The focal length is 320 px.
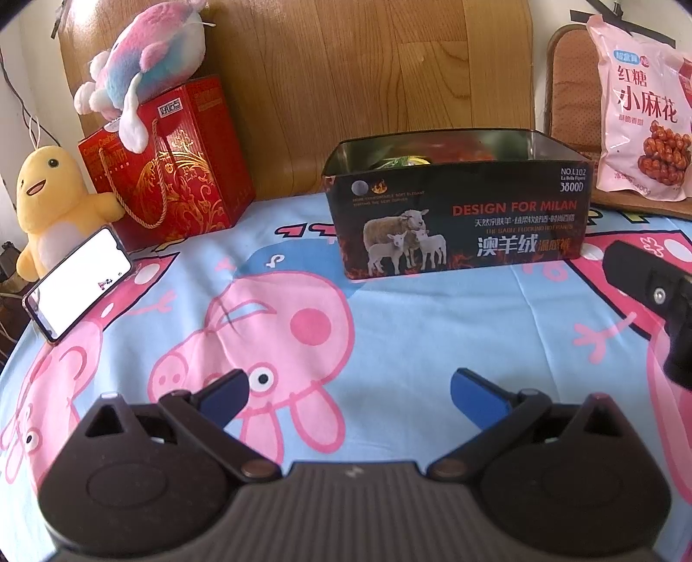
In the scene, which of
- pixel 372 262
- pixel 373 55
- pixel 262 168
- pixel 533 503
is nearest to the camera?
pixel 533 503

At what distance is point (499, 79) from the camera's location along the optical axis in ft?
1.015

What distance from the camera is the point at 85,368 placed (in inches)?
8.54

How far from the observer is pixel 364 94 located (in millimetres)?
352

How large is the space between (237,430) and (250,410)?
1.5 cm

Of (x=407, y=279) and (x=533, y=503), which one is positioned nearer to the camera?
(x=533, y=503)

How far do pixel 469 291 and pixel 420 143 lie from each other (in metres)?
0.165

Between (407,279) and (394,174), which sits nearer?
(394,174)

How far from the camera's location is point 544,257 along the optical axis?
0.218 meters

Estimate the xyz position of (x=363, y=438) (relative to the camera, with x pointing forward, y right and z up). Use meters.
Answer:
(0.148, 0.004, -0.069)

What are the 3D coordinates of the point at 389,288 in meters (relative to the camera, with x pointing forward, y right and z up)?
(0.228, 0.025, 0.006)

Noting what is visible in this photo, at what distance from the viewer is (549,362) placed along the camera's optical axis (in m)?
0.156

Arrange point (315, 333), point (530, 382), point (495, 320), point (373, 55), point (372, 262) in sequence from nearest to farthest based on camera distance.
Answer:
point (530, 382) < point (495, 320) < point (315, 333) < point (372, 262) < point (373, 55)

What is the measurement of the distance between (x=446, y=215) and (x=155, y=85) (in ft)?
1.108

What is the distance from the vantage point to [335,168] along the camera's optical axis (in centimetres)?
24.4

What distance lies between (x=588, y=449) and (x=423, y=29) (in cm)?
41.6

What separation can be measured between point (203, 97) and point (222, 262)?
0.205 meters

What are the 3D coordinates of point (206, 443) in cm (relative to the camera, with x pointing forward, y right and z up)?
(6.6, -3.5, -3.5)

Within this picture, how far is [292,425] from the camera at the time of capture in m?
0.160

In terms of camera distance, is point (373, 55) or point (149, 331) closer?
point (149, 331)

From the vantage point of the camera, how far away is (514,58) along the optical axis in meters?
0.280

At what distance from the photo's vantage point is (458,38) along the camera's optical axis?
10.83 inches

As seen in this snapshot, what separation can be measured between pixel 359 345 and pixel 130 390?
17.4cm
